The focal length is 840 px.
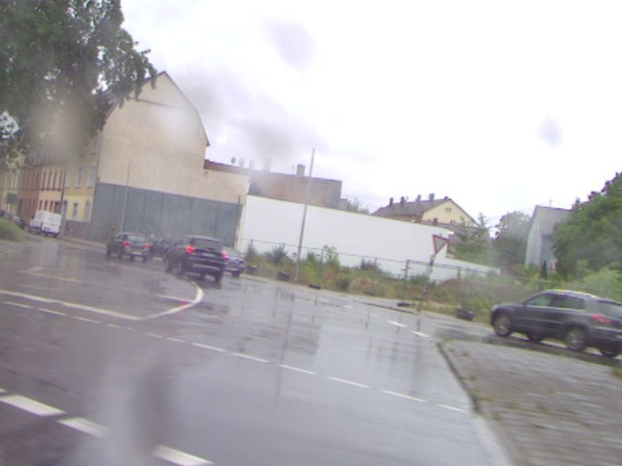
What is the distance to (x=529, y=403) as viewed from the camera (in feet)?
34.6

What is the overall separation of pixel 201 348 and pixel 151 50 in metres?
30.5

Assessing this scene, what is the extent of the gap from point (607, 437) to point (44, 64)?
2655cm

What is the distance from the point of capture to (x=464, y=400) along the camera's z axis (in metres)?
10.9

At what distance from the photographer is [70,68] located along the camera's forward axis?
39483 millimetres

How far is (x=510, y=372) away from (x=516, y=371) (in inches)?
16.2

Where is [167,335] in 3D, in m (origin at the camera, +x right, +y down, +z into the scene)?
(-2.08, 1.41, 11.81)

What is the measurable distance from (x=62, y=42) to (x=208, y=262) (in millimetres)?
10453

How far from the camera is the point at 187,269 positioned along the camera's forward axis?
32864 mm

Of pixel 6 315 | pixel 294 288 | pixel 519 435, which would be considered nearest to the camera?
pixel 519 435

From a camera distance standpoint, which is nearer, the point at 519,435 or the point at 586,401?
the point at 519,435

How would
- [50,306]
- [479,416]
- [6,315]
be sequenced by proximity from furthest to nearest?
[50,306] > [6,315] > [479,416]

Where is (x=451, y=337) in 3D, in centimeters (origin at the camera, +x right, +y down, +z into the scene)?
(313, 234, 2004)

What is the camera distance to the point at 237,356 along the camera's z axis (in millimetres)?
10850

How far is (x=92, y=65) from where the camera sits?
3605cm

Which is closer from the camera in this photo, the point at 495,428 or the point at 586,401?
the point at 495,428

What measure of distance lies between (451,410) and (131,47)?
31.4 meters

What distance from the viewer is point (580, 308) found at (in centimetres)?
2579

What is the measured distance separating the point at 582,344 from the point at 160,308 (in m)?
14.0

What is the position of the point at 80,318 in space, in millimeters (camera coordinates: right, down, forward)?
(-3425, 1230, 12035)

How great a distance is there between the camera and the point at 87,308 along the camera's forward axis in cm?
1369

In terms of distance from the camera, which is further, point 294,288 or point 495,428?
point 294,288

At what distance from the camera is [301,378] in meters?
9.90
